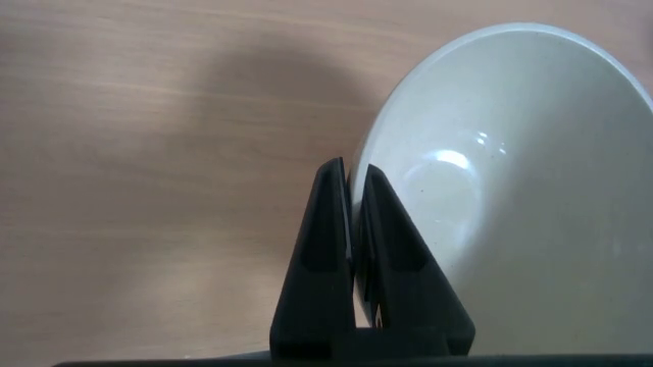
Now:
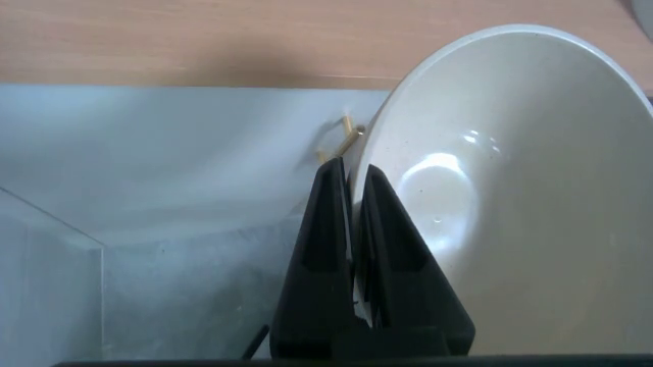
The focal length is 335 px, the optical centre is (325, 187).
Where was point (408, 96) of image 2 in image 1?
moved
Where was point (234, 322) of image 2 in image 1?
out of view
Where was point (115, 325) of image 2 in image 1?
out of view
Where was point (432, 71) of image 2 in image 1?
moved
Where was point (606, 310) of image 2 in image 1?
out of view
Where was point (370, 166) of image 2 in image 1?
on the gripper
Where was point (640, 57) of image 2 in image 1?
out of view
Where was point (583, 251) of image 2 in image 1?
out of view
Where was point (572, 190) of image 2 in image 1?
out of view
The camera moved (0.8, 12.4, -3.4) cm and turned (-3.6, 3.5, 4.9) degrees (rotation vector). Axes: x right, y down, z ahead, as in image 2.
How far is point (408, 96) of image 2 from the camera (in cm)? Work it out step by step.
In image 1: it moved, so can't triangulate
Estimated depth ~ 13.3 cm
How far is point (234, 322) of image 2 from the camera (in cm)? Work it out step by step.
In image 1: out of view, so can't triangulate
Estimated depth ~ 86.8 cm
